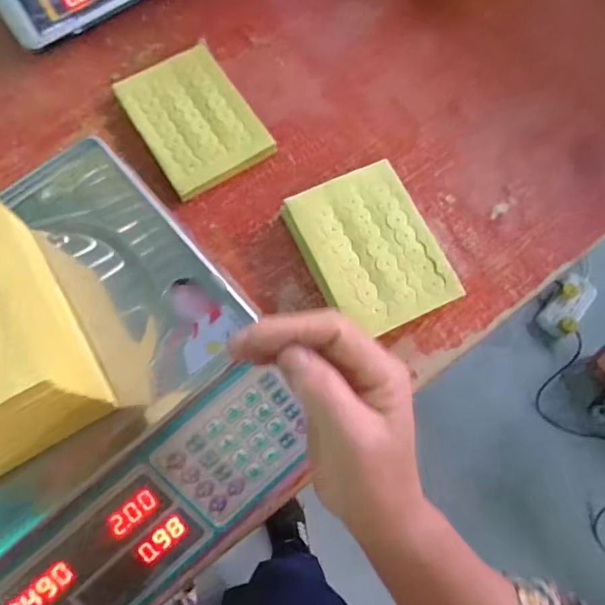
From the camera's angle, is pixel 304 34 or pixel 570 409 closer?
pixel 304 34

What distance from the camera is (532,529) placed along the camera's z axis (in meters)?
1.298

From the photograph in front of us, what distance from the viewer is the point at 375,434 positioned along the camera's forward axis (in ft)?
0.731

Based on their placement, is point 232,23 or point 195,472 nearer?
point 195,472

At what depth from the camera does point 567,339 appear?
132.0 centimetres

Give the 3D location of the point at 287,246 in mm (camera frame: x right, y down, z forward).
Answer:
(-16, -57, 467)

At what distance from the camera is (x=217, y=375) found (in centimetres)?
33.8

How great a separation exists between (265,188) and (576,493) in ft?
4.354

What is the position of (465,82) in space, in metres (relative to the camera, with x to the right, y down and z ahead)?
(0.187, -0.252, 0.521)

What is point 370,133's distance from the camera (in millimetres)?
509

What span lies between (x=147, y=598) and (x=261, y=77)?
52.5 centimetres

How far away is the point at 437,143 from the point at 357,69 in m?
0.134

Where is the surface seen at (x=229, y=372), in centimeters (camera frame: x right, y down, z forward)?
(-5.5, 5.3, 34.2)

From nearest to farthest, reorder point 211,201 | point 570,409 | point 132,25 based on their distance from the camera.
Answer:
1. point 211,201
2. point 132,25
3. point 570,409

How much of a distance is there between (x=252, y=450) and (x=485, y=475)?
4.085ft

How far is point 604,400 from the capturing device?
1160mm

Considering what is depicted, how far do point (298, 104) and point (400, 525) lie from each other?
442mm

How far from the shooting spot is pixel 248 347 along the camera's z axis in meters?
0.240

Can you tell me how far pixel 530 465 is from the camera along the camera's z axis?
1.321m

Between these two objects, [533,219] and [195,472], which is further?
[533,219]

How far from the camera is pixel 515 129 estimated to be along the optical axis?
1.619 feet

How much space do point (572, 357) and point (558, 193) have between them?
0.975 metres

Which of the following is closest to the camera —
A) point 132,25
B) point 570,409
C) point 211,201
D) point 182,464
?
point 182,464
